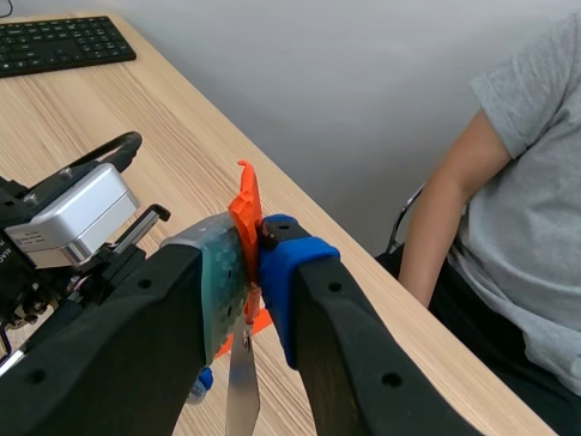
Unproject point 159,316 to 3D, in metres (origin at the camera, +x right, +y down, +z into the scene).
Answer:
(-0.023, 0.018, 0.084)

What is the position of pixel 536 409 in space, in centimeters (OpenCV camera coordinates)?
(38.2, 29.7, 71.2)

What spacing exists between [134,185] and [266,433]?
33.5 cm

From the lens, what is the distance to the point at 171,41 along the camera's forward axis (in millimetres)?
886

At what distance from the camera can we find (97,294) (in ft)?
0.898

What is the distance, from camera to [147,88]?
727mm

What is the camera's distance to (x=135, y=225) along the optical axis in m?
0.305

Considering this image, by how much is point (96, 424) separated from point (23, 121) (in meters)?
0.651

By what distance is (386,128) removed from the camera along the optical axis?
101.2 cm

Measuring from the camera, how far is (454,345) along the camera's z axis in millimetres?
541

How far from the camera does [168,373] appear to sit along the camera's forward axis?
91 millimetres

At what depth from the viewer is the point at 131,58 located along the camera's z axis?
76.5 centimetres

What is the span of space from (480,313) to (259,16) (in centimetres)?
64.9

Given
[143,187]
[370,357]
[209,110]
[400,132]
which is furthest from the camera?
[400,132]

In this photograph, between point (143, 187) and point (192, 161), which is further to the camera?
point (192, 161)

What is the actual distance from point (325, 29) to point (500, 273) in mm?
530

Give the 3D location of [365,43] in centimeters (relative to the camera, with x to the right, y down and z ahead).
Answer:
(14.2, -32.8, 88.0)

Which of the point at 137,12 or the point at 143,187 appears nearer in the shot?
the point at 143,187

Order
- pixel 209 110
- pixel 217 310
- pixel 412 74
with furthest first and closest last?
pixel 412 74 → pixel 209 110 → pixel 217 310

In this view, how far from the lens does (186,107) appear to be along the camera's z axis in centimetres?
71.9

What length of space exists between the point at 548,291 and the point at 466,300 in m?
0.129

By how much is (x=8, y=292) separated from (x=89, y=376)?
0.756 ft

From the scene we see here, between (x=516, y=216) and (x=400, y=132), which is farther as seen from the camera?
(x=400, y=132)
